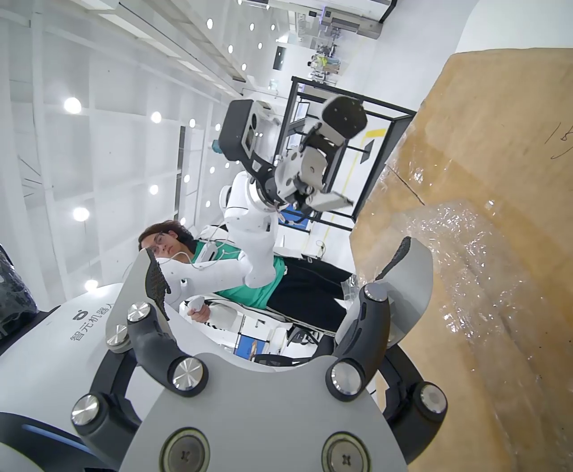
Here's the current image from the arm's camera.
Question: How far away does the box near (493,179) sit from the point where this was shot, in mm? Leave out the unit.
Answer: 125

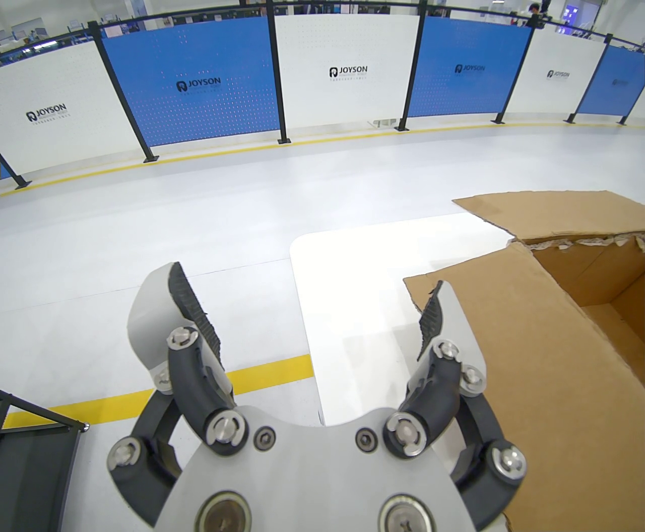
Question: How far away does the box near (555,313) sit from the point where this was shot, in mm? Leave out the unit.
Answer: 166

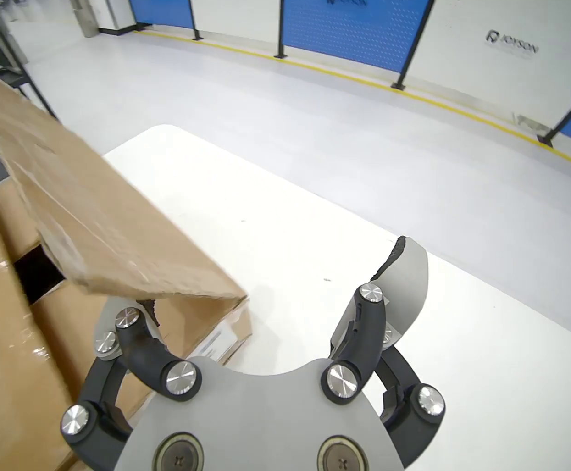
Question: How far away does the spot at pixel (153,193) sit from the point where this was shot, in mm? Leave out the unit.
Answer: 414

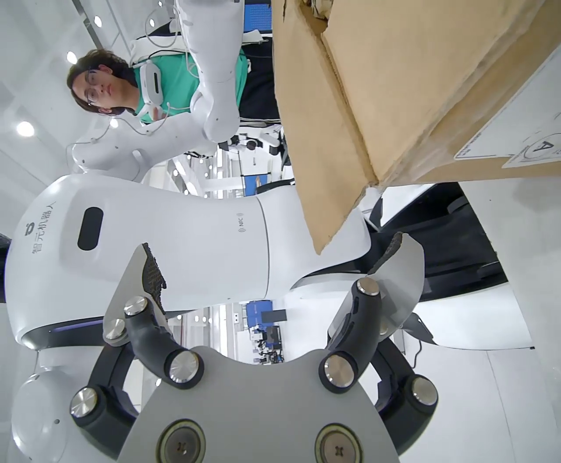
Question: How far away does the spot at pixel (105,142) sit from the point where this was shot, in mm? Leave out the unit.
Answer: 427

